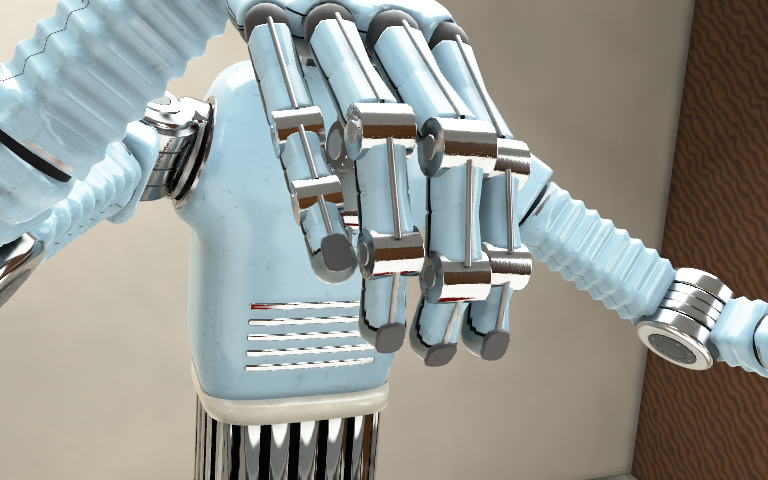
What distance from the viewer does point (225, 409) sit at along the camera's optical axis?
0.79m

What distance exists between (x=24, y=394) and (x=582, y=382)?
5.519ft

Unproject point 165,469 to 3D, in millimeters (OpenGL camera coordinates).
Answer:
(-585, -615, -1960)

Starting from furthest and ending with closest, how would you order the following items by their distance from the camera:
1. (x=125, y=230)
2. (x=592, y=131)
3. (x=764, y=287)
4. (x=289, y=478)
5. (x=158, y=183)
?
(x=592, y=131) → (x=764, y=287) → (x=125, y=230) → (x=289, y=478) → (x=158, y=183)

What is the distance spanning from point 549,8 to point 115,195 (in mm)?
1825

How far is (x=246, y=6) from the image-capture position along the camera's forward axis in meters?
0.26

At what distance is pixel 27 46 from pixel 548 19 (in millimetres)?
1972

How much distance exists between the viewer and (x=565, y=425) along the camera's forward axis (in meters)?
2.46

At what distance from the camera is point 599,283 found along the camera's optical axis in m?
0.85

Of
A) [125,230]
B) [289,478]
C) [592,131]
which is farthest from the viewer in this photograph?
[592,131]

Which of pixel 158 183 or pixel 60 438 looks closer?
pixel 158 183

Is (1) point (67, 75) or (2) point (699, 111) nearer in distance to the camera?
(1) point (67, 75)

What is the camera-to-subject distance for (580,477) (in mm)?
2521

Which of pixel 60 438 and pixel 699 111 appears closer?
pixel 60 438

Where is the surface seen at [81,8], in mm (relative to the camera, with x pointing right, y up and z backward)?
(-157, 120, -381)

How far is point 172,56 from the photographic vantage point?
39.4 cm

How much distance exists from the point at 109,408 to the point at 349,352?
1281 millimetres

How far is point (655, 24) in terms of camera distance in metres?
2.31

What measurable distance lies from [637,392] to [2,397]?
77.73 inches

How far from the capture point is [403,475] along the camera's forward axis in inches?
88.49

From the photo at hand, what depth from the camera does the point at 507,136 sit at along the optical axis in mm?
237

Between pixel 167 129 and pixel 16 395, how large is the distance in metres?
1.39

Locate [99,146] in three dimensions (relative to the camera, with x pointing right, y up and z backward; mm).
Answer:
(-155, 51, -398)
